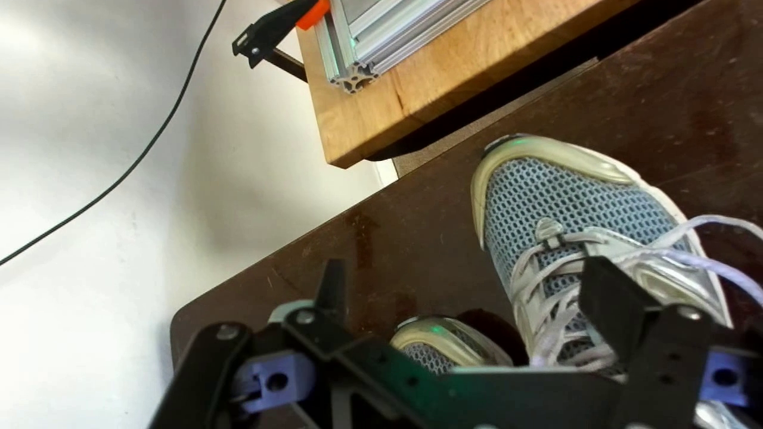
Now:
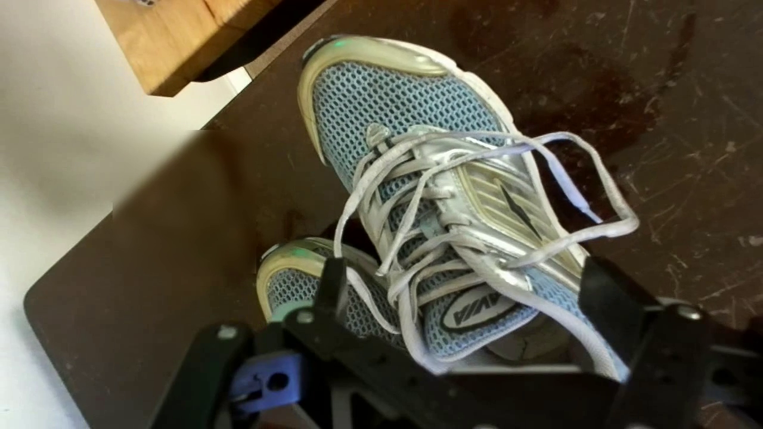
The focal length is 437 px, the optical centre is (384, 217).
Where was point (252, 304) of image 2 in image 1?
hidden
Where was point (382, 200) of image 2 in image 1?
[546, 294]
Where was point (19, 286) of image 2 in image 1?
[173, 304]
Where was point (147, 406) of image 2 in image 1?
out of view
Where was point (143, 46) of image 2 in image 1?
[336, 124]
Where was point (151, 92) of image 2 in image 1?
[331, 161]
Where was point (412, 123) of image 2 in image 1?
[589, 224]
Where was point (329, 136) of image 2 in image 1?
[496, 223]
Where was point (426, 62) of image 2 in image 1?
[611, 169]
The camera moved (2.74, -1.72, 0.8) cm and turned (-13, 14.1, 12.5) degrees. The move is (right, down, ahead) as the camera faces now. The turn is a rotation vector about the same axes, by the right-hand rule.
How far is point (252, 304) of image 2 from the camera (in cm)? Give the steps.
Same point in image 1: hidden, so can't triangulate
Depth by eye ~ 37.7 cm
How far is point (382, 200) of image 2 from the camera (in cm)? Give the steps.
Same point in image 1: (546, 294)
Lens distortion: small
Without the rotation = (546, 294) rotated by (13, -14.1, -12.5) degrees = (433, 170)
Parallax in x = 433 - 382 = 51 px
Pixels from centre = 433 - 384 = 49 px
Depth = (focal length * move right - pixels from centre * move ahead) / parallax = (437 * 2.74 - 49 * 0.8) / 51 = (1197.38 - 39.2) / 51 = 1158.18 / 51 = 22.7 cm
